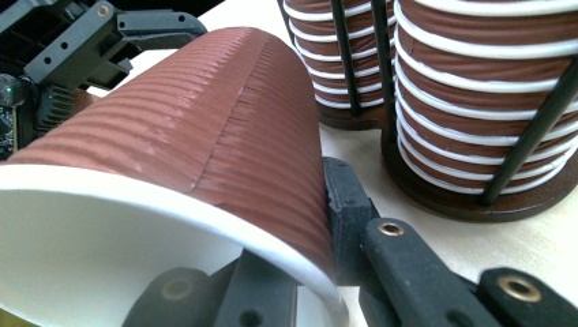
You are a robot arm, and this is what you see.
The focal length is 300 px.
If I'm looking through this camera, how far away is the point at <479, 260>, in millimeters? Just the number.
151
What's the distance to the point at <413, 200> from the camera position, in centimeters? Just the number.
18.1
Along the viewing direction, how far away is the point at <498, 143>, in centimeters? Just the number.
12.3
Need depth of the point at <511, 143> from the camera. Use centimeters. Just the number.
12.1
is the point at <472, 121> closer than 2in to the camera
Nope
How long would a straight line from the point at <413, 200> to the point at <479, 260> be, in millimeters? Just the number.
46
